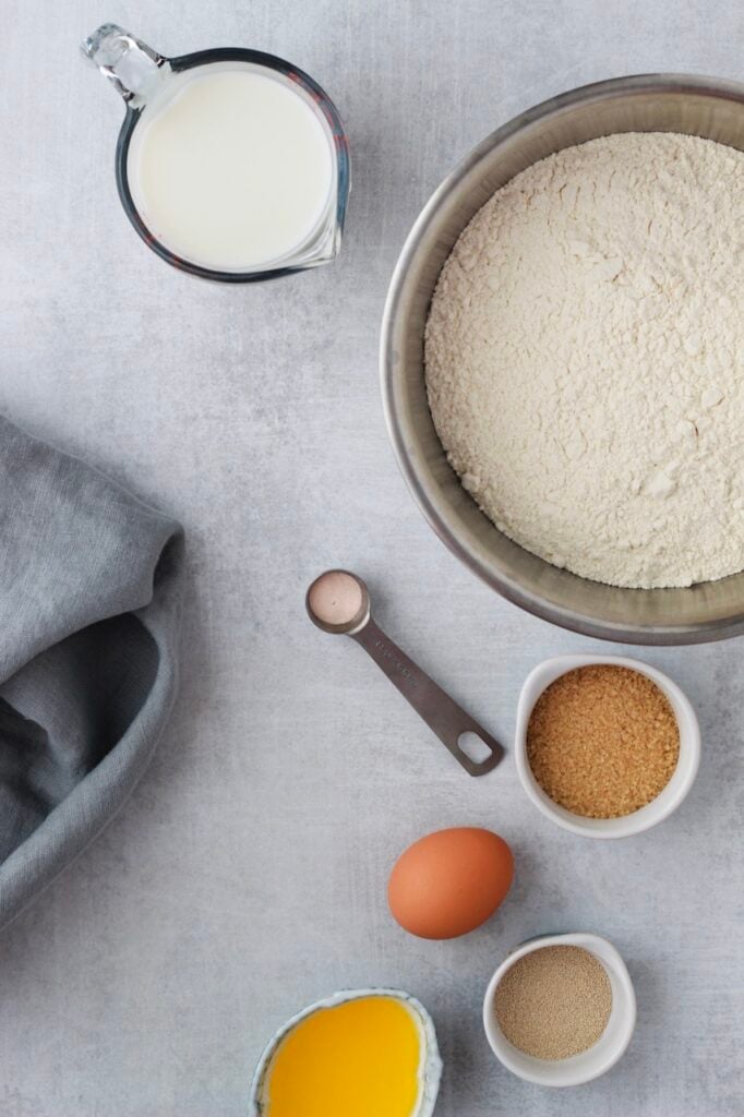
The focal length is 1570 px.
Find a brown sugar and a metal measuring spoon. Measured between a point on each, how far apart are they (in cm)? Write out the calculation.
Brown sugar: at (602, 741), depth ≈ 67.3 cm
Metal measuring spoon: at (415, 686), depth ≈ 68.4 cm
Offset across the image ≈ 8.3 cm
Depth offset = 68.4 - 67.3 = 1.1 cm
Straight-line distance = sqrt(offset across the image^2 + depth offset^2) = sqrt(8.3^2 + 1.1^2) = 8.4 cm
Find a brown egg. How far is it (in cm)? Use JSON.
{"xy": [451, 881], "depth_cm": 65.7}
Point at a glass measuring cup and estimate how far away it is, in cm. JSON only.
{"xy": [168, 84], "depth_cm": 64.1}
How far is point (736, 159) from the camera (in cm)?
62.8
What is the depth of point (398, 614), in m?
0.692
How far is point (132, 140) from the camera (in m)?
0.644
